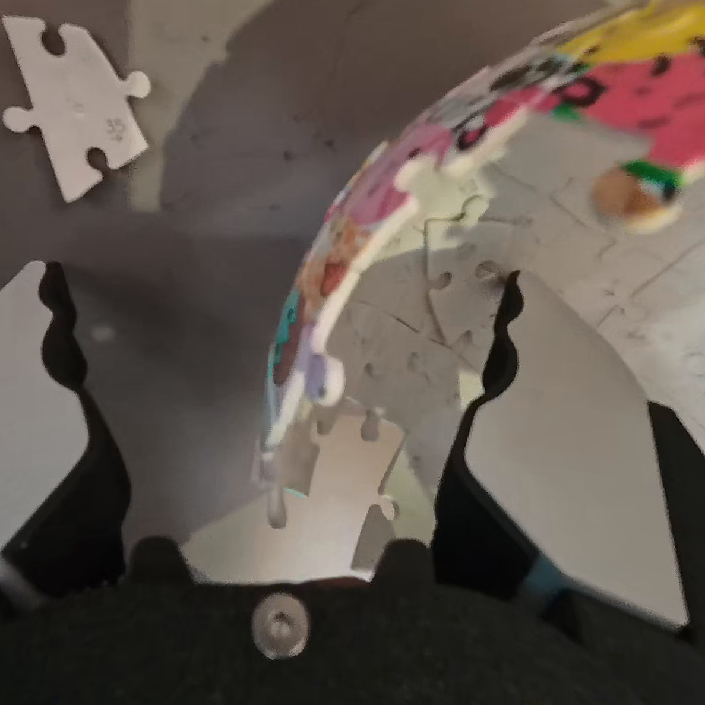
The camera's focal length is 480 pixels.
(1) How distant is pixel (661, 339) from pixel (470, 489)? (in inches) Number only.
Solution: 3.6
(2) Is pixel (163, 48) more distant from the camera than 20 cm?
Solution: nope
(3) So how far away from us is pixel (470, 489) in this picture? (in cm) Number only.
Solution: 7.3
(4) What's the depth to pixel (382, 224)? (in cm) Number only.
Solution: 5.3
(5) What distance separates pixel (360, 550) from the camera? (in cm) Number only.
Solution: 14.0
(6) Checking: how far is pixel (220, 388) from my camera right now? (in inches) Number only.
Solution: 6.2
